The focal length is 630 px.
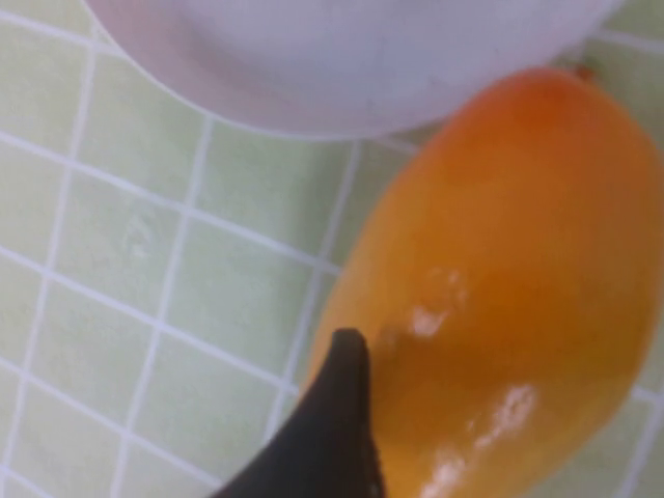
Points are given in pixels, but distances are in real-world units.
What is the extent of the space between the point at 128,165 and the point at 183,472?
11.1cm

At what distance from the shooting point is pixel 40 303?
9.54 inches

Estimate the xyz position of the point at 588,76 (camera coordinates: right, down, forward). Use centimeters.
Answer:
(7.0, -5.1, 17.3)

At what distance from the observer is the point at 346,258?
0.20 m

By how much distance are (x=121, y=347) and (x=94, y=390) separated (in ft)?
0.07

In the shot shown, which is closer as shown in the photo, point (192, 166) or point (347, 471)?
point (347, 471)

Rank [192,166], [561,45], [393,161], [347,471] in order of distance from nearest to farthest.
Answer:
[347,471], [561,45], [393,161], [192,166]

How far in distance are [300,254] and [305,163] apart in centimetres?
3.0

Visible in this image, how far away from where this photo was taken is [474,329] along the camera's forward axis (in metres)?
0.11

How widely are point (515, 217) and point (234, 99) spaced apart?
0.12 m

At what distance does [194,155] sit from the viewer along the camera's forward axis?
21.6 cm

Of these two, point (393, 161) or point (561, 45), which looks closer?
point (561, 45)

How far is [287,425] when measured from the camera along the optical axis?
81 mm

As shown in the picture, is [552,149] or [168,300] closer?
[552,149]

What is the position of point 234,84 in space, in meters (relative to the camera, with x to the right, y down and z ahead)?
(-0.031, -0.057, 0.204)

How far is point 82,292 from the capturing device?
0.773ft

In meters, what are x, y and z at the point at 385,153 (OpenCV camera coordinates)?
(0.017, -0.034, 0.194)

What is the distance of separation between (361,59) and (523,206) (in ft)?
0.33

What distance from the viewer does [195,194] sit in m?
0.22

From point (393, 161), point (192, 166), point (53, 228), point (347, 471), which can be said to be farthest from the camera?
point (53, 228)

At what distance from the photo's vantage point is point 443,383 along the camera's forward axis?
0.358 ft

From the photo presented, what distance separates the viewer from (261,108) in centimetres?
19.9

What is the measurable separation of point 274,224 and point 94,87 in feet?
0.28
